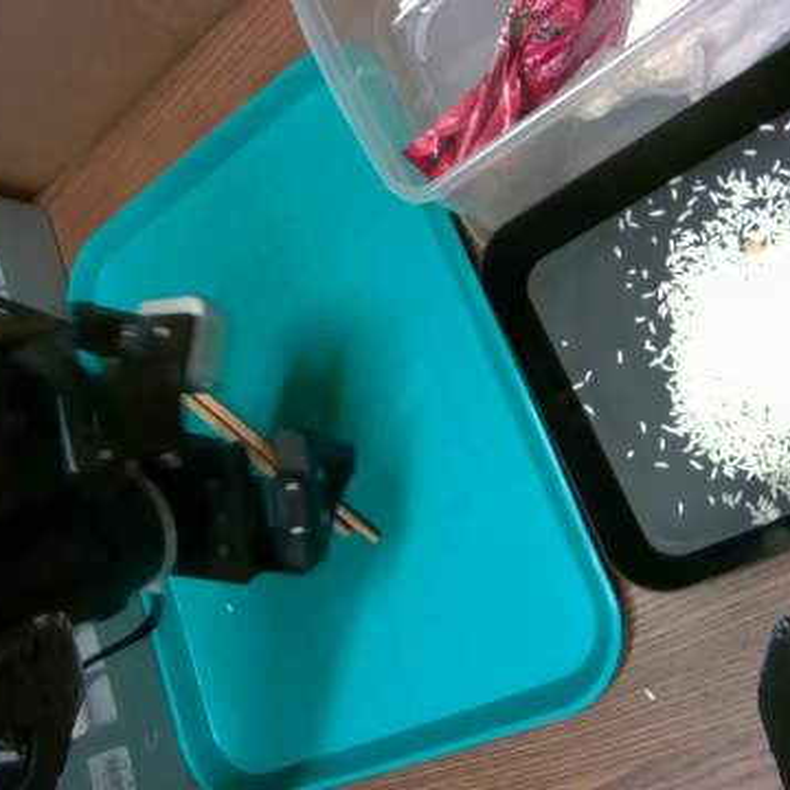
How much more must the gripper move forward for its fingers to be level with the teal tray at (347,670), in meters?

0.239 m.

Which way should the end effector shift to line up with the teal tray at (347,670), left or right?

left

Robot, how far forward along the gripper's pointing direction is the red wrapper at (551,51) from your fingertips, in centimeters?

The red wrapper at (551,51) is 28.4 cm ahead.

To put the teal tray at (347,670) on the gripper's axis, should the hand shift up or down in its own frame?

Go down.

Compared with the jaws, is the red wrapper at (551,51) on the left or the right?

Going by the photo, right.

